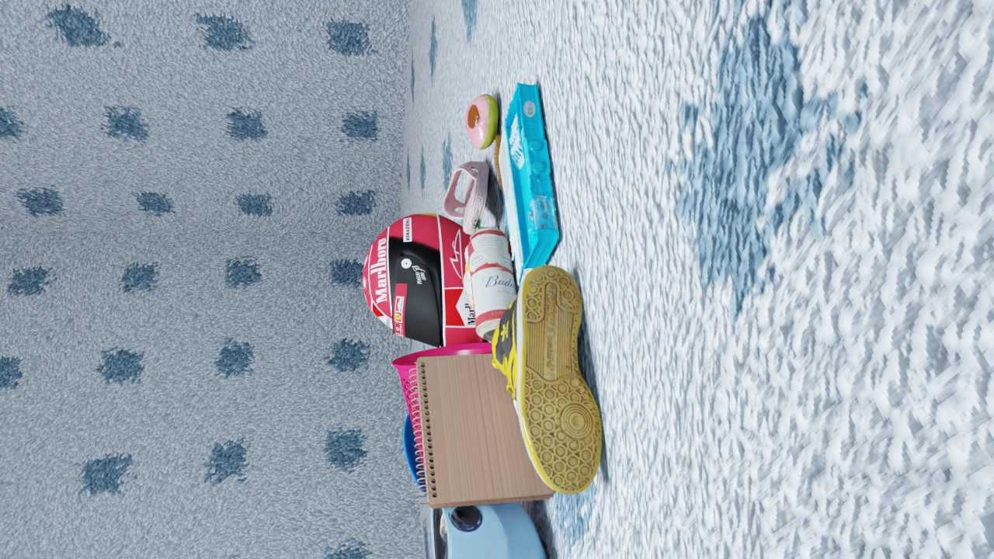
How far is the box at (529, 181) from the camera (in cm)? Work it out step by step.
Edge pixels: (517, 83), (542, 265)
True span parallel to the image plane ≈ 24.4 cm
Span in pixels = √((542 - 517)² + (265 - 83)²) = 184 px
Focal length ≈ 710 px
Depth = focal length × true span / span in pixels = 710 × 24.4 / 184 = 94.2 cm
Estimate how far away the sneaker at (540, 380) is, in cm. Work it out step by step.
Edge pixels: (529, 270), (565, 494)
True span parallel to the image plane ≈ 24.6 cm
Span in pixels = √((565 - 529)² + (494 - 270)²) = 227 px
Depth = focal length × true span / span in pixels = 710 × 24.6 / 227 = 76.9 cm
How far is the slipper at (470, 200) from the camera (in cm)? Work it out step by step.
Edge pixels: (486, 162), (463, 230)
True span parallel to the image plane ≈ 12.3 cm
Span in pixels = √((486 - 463)² + (230 - 162)²) = 72 px
Depth = focal length × true span / span in pixels = 710 × 12.3 / 72 = 121.3 cm
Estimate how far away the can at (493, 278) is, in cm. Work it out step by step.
Edge pixels: (473, 234), (491, 339)
True span parallel to the image plane ≈ 16.3 cm
Span in pixels = √((491 - 473)² + (339 - 234)²) = 107 px
Depth = focal length × true span / span in pixels = 710 × 16.3 / 107 = 108.2 cm
